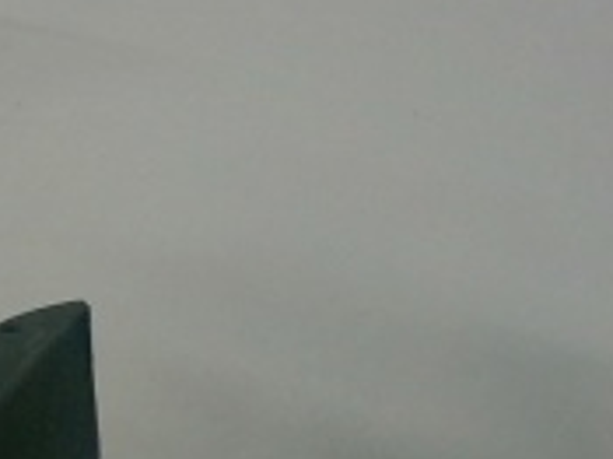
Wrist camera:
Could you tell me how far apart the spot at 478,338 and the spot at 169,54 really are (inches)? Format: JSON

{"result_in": 4.9}

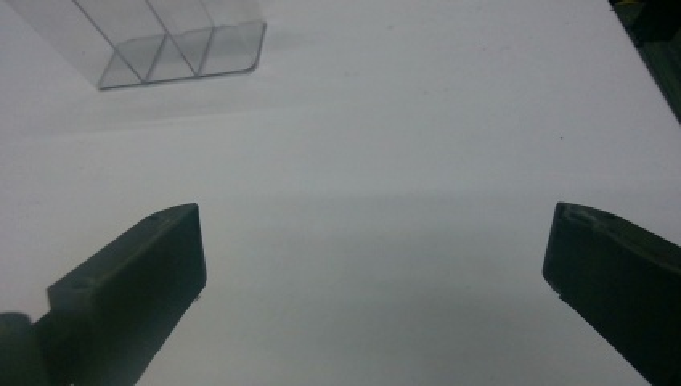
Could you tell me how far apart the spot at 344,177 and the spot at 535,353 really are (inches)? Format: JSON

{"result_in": 4.4}

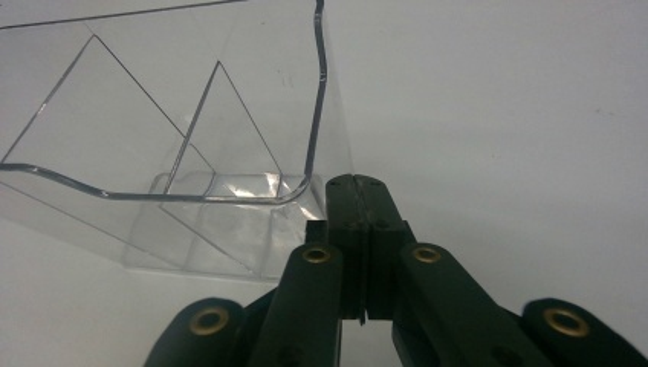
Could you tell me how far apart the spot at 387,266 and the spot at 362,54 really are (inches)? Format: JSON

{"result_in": 7.2}

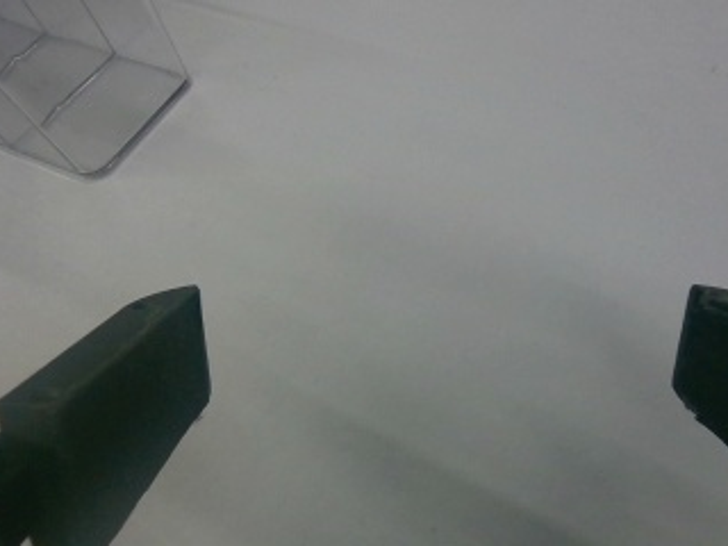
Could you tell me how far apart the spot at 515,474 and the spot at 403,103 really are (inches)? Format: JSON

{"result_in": 5.2}

